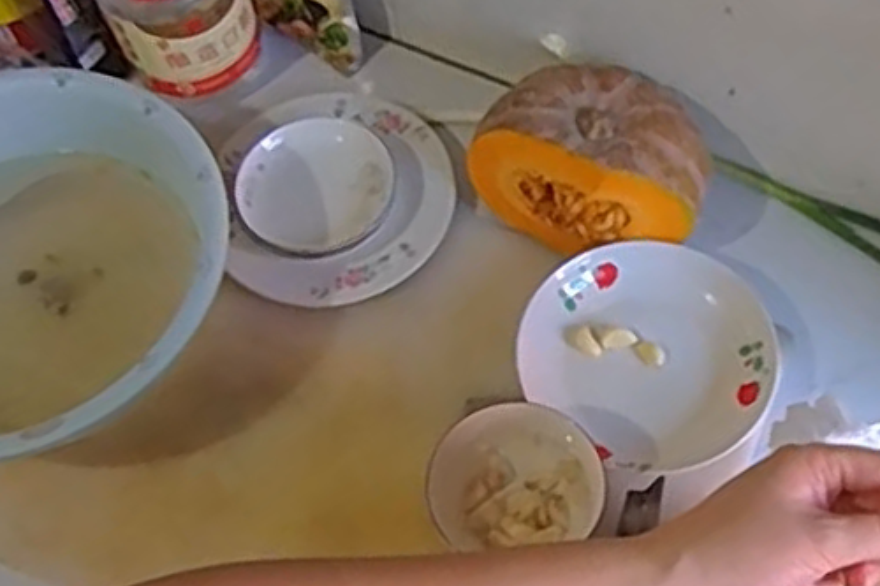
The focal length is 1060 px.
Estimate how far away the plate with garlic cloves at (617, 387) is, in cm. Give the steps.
Edges: (514, 359), (781, 358)
Actual size ~ 20.3 cm
Apparent size = sqrt((781 - 514)**2 + (359 - 358)**2) = 267 px
Depth = focal length * actual size / apparent size = 1060 * 20.3 / 267 = 80.6 cm
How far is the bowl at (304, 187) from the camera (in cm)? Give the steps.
Edges: (232, 186), (394, 186)
Actual size ~ 13.1 cm
Apparent size = 394 - 232 = 162 px
Depth = focal length * actual size / apparent size = 1060 * 13.1 / 162 = 85.7 cm
